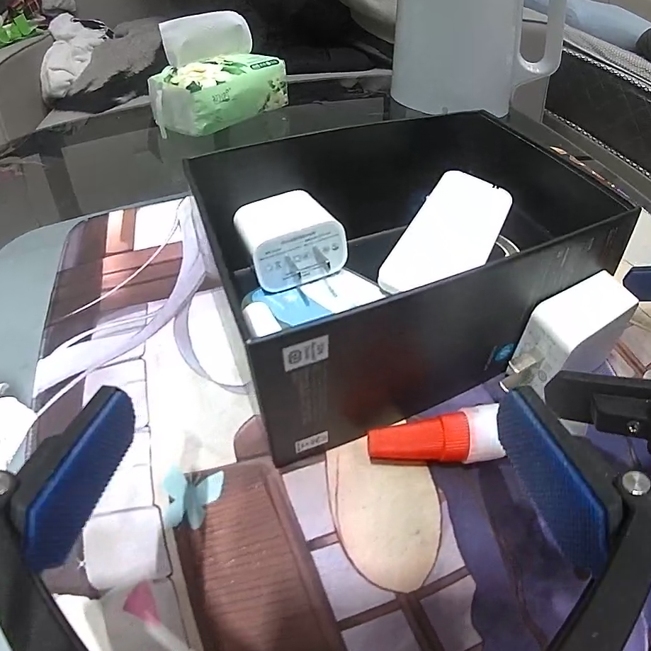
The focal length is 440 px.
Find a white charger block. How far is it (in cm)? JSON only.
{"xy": [578, 327], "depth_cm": 14.3}
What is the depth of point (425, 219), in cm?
20.1
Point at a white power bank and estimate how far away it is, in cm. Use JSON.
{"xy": [443, 231], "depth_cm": 19.5}
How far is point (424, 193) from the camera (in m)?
0.254
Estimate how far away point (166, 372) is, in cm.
18.6
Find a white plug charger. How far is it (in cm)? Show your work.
Pixel: (287, 239)
Opposite edges: (249, 253), (339, 222)
Size in the image = sqrt((339 - 249)**2 + (253 - 222)**2) = 95 px
True size ~ 4.1 cm
Depth = focal length * true size / size in the image = 440 * 4.1 / 95 = 19.0 cm
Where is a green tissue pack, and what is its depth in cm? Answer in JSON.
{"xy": [217, 91], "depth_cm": 37.4}
